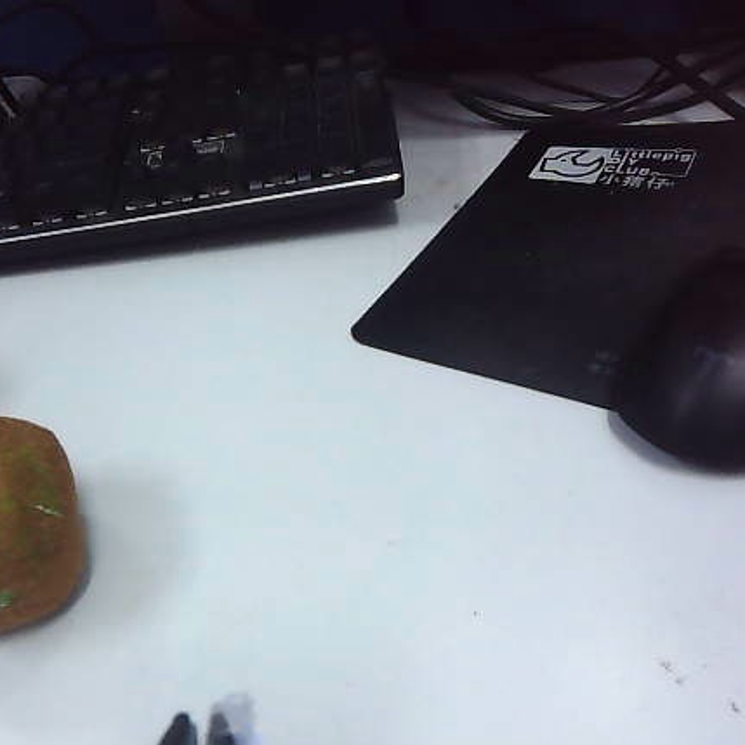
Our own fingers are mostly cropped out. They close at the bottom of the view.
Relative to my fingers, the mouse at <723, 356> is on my right.
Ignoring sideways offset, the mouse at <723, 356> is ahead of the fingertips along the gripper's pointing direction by 6.4in.
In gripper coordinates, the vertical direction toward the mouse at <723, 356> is down.
